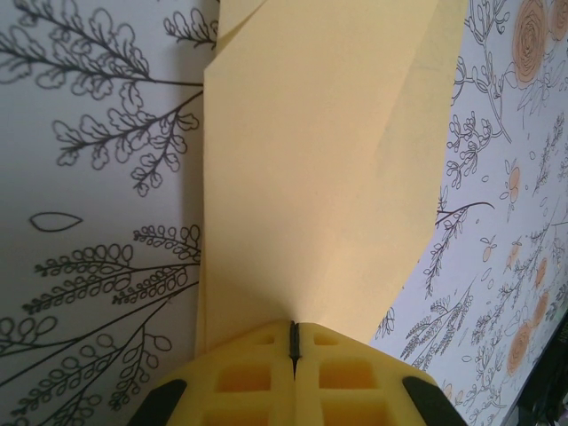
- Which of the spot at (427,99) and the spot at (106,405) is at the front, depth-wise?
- The spot at (106,405).
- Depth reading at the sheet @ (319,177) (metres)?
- 0.089 m.
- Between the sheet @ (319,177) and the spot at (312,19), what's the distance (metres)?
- 0.037 m.
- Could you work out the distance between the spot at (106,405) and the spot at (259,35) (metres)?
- 0.081 m.
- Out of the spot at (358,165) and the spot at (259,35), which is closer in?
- The spot at (259,35).
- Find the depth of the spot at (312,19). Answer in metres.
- 0.079 m.
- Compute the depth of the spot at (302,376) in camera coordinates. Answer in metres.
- 0.064 m.
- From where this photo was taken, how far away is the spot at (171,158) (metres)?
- 0.067 m.
